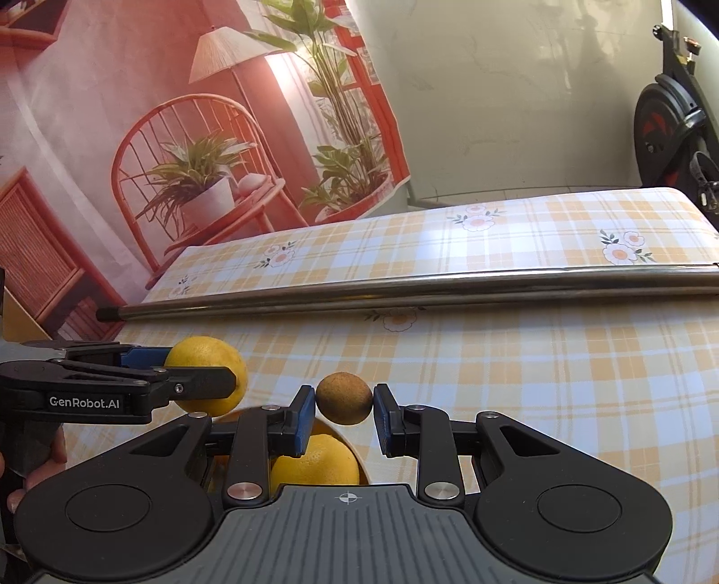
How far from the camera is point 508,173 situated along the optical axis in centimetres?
117.5

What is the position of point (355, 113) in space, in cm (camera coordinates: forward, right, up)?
(93.1, 3.4, 63.7)

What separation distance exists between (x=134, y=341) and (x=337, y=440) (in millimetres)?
437

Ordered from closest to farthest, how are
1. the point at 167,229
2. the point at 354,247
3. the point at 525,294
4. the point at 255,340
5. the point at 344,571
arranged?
the point at 344,571, the point at 525,294, the point at 255,340, the point at 354,247, the point at 167,229

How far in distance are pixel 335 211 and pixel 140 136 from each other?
628 millimetres

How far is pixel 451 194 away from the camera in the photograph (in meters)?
1.319

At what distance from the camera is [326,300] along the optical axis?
0.336 meters

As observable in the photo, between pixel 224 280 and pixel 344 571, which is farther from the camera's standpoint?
pixel 224 280

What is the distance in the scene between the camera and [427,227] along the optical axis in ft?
1.298

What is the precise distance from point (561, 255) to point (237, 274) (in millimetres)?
427

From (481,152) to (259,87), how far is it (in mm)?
879

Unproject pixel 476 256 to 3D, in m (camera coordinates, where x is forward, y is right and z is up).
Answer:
(0.327, 0.136, 0.060)

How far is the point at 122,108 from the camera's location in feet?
1.705

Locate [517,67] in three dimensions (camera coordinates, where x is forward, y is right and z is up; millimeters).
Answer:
(848, 624, 895)

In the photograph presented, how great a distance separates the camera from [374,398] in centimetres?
13.5

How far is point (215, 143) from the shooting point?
707 mm

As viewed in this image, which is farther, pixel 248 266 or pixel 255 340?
pixel 248 266

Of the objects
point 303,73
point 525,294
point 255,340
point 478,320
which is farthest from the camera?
point 303,73

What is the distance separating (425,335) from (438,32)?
1193mm

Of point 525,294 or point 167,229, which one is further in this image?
point 167,229

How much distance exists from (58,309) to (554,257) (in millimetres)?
912

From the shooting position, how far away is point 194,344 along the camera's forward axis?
196 mm

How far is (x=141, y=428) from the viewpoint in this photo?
1.070 feet
